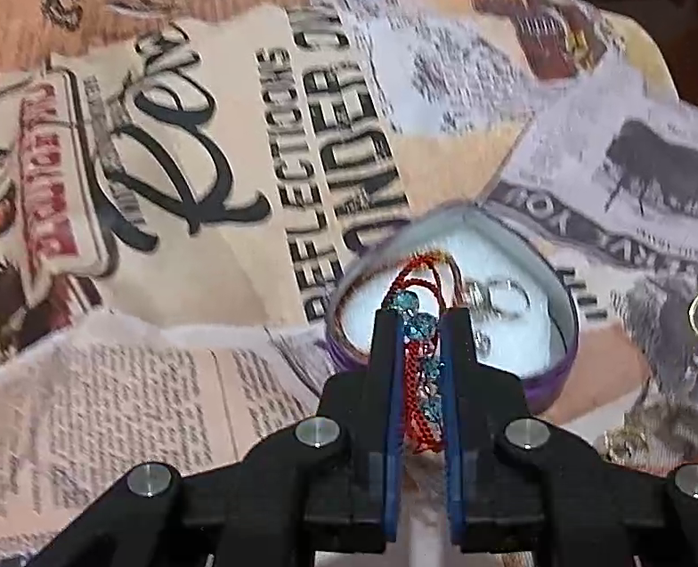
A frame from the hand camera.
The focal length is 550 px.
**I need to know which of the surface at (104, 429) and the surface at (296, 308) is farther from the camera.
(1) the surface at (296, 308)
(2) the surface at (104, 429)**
(1) the surface at (296, 308)

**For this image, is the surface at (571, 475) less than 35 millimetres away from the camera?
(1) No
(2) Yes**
(1) No

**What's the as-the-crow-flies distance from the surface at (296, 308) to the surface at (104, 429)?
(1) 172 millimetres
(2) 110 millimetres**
(2) 110 millimetres

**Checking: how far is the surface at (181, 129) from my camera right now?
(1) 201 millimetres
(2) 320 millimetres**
(2) 320 millimetres

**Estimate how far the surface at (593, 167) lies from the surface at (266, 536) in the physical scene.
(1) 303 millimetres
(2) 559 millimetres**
(1) 303 millimetres

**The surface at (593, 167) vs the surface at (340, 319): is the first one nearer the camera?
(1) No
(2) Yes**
(1) No

